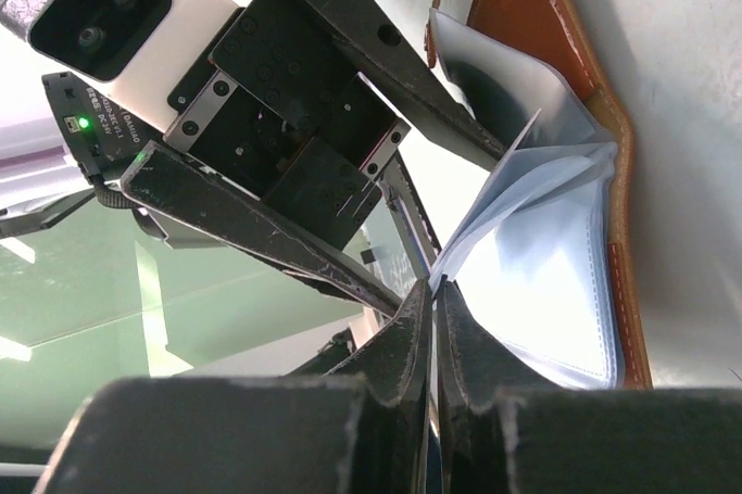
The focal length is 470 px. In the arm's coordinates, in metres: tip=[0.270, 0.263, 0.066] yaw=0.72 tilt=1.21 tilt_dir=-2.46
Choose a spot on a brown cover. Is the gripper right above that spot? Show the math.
Brown cover: pixel (523, 13)
Spot straight below the gripper: (554, 249)
Offset right in the picture ≈ -0.048 m
Offset up in the picture ≈ 0.059 m
Picture right, in the arm's axes = (cos(yaw), sin(yaw)) = (cos(0.72), sin(0.72)) = (0.752, 0.659)
Picture up, in the arm's axes = (-sin(yaw), cos(yaw)) = (-0.659, 0.752)
Move = offset right · picture right + offset up · picture up = -0.048 · (0.752, 0.659) + 0.059 · (-0.659, 0.752) = (-0.075, 0.013) m
New position = tip + move = (0.270, 0.263) + (-0.075, 0.013) = (0.195, 0.276) m
Distance to move = √((-0.075)² + 0.013²) = 0.076 m
Lined up (within 0.02 m)? 0.076 ≥ 0.02, so no
